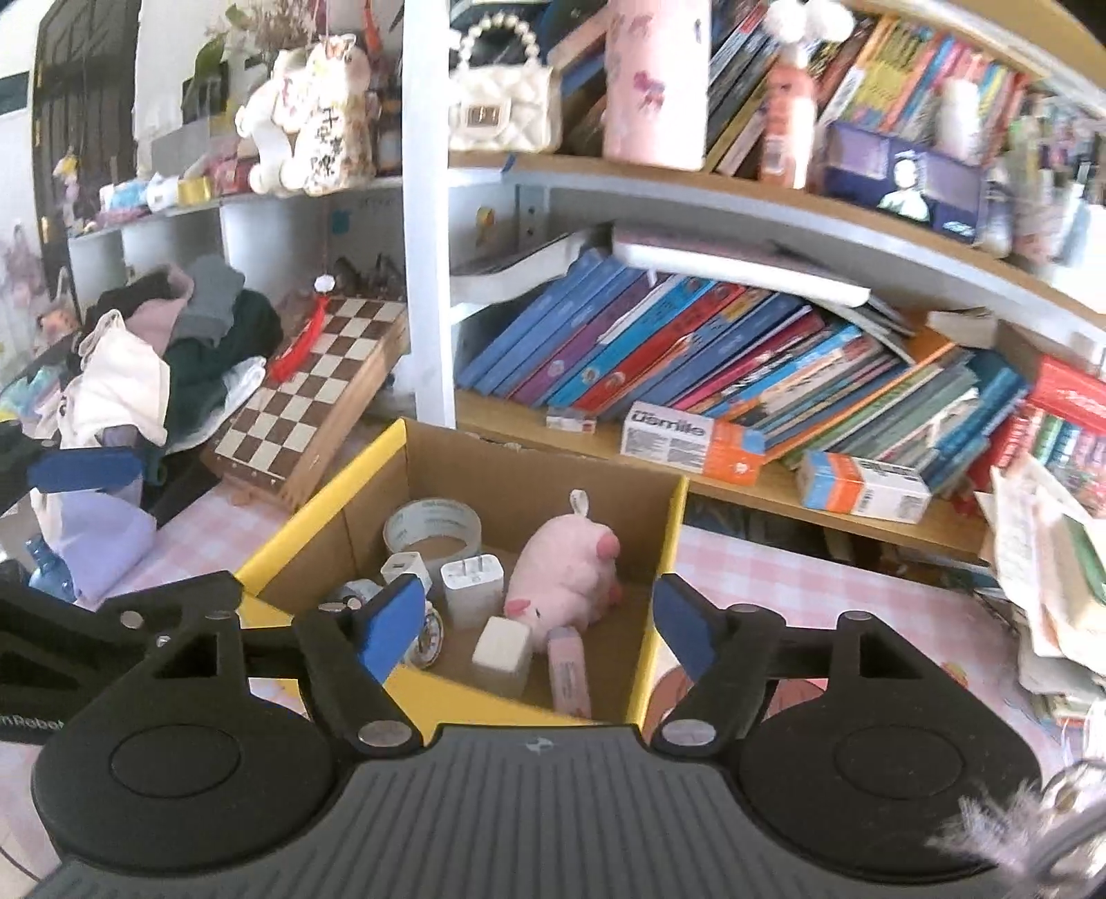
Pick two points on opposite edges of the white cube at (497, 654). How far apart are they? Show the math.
Real size ≈ 3.7 cm
Opposite edges: (474, 647), (530, 666)
Size in pixels = √((530 − 474)² + (666 − 647)²) = 59 px
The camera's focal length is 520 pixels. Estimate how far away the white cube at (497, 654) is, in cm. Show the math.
Depth = focal length × real size ÷ size in pixels = 520 × 3.7 ÷ 59 = 32.6 cm
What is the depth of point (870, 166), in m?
0.306
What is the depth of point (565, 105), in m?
0.408
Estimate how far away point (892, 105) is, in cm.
29.7
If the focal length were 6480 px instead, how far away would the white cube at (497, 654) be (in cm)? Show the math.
Depth = focal length × real size ÷ size in pixels = 6480 × 3.7 ÷ 59 = 406.4 cm
